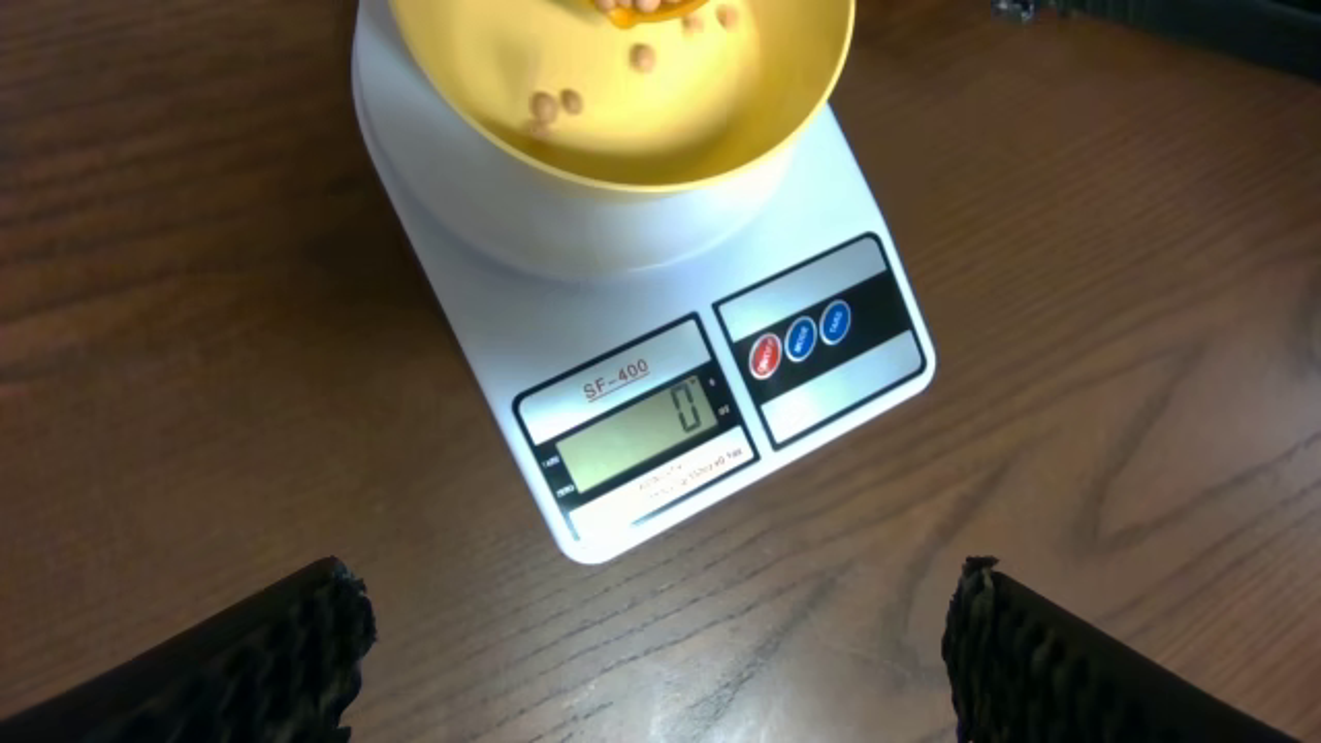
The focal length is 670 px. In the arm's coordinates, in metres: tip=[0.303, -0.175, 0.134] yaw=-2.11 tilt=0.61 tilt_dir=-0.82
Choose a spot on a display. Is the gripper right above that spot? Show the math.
Display: at (671, 415)
Where the gripper would land: (586, 524)
Gap right in the image ≈ 0.027 m
Gap up in the image ≈ 0.036 m
Image right, in the arm's axes = (cos(yaw), sin(yaw)) = (cos(-2.11), sin(-2.11)) = (-0.513, -0.858)
Image up, in the arm's axes = (-sin(yaw), cos(yaw)) = (0.858, -0.513)
Move = gap right · image right + gap up · image up = 0.027 · (-0.513, -0.858) + 0.036 · (0.858, -0.513) = (0.017, -0.042) m
New position = tip + move = (0.303, -0.175) + (0.017, -0.042) = (0.320, -0.217) m
Length of the move = √(0.017² + (-0.042)²) = 0.045 m
Lined up (within 0.02 m)? 0.045 ≥ 0.02, so no
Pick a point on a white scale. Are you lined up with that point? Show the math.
White scale: at (690, 329)
Where the gripper would land: (586, 524)
Gap right in the image ≈ 0.032 m
Gap up in the image ≈ 0.065 m
Image right, in the arm's axes = (cos(yaw), sin(yaw)) = (cos(-2.11), sin(-2.11)) = (-0.513, -0.858)
Image up, in the arm's axes = (-sin(yaw), cos(yaw)) = (0.858, -0.513)
Move = gap right · image right + gap up · image up = 0.032 · (-0.513, -0.858) + 0.065 · (0.858, -0.513) = (0.039, -0.061) m
New position = tip + move = (0.303, -0.175) + (0.039, -0.061) = (0.342, -0.236) m
Length of the move = √(0.039² + (-0.061)²) = 0.072 m
Lined up (within 0.02 m)? 0.072 ≥ 0.02, so no
